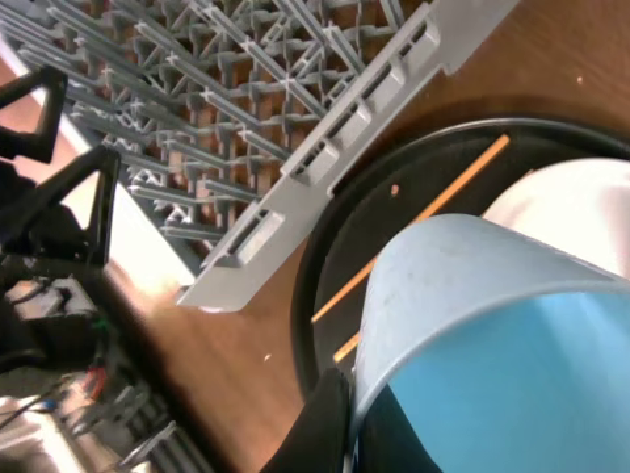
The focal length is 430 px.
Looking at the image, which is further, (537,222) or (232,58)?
(232,58)

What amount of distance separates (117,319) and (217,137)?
241 millimetres

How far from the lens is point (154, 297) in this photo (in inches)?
19.50

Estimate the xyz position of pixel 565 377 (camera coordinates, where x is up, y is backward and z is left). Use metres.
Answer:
(-0.044, -0.125, -0.077)

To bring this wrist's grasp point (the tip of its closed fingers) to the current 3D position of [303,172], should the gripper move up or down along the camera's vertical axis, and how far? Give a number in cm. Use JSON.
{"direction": "up", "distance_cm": 8.8}

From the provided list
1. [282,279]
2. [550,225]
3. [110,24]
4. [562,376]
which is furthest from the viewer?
[110,24]

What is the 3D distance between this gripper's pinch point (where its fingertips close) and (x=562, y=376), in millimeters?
76

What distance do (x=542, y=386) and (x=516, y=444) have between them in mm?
20

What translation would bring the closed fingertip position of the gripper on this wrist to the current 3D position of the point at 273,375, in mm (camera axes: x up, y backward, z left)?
(-104, -336, 49)

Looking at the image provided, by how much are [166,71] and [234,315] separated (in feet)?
0.912

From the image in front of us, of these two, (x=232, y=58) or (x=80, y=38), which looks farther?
(x=80, y=38)

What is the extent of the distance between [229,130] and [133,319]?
0.795 feet

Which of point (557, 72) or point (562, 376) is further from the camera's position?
point (557, 72)

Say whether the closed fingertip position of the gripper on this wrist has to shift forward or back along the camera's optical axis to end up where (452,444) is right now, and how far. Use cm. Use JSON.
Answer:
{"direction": "forward", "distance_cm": 3.0}

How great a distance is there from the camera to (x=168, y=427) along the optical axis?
0.444 m

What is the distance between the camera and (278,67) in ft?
1.376

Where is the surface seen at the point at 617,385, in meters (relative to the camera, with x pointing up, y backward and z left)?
(-0.041, -0.110, -0.083)

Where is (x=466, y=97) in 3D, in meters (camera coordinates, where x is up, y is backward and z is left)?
(0.126, -0.375, -0.138)

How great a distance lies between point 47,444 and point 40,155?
1671 millimetres

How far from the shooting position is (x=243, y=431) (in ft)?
1.440

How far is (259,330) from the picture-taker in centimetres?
44.0

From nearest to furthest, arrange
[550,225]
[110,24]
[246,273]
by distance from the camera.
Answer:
[550,225]
[246,273]
[110,24]

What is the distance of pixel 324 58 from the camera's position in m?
0.416

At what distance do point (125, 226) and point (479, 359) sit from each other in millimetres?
473

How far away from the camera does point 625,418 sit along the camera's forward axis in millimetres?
105

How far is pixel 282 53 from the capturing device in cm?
43.9

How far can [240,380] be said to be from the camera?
444 millimetres
